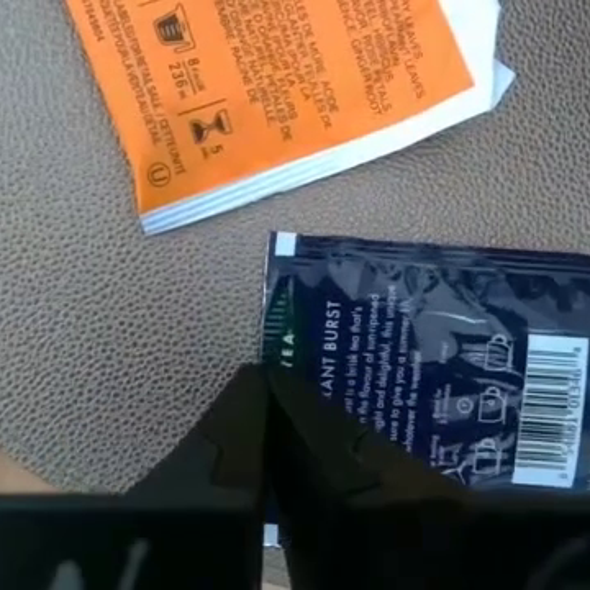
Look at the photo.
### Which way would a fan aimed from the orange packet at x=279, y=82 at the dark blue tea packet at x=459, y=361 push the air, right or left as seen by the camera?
right

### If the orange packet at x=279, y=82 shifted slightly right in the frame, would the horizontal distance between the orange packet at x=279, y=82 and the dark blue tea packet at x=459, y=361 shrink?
yes

